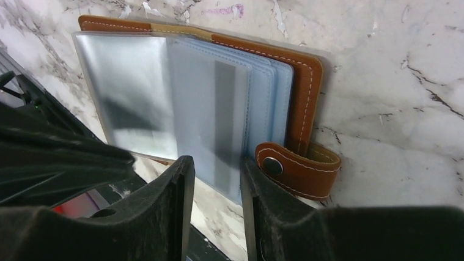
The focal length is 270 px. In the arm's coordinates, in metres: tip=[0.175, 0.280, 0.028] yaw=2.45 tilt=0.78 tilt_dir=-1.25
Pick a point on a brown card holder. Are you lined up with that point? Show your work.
Brown card holder: pixel (299, 164)
Going straight down, the gripper lands at: (224, 156)
Error right in the picture ≈ 0.049 m
Error up in the picture ≈ 0.020 m, after correcting for the viewing angle (in raw pixels, the point is below the landing spot)
Picture right, in the arm's axes = (cos(yaw), sin(yaw)) = (cos(2.45), sin(2.45)) = (-0.770, 0.638)
Picture up, in the arm's axes = (-sin(yaw), cos(yaw)) = (-0.638, -0.770)
Move = error right * picture right + error up * picture up = 0.049 * (-0.770, 0.638) + 0.020 * (-0.638, -0.770) = (-0.050, 0.016) m
New position = tip + move = (0.175, 0.280) + (-0.050, 0.016) = (0.125, 0.296) m
Length of the move = sqrt((-0.050)^2 + 0.016^2) = 0.052 m
Lined up (within 0.02 m)? 0.052 >= 0.02, so no
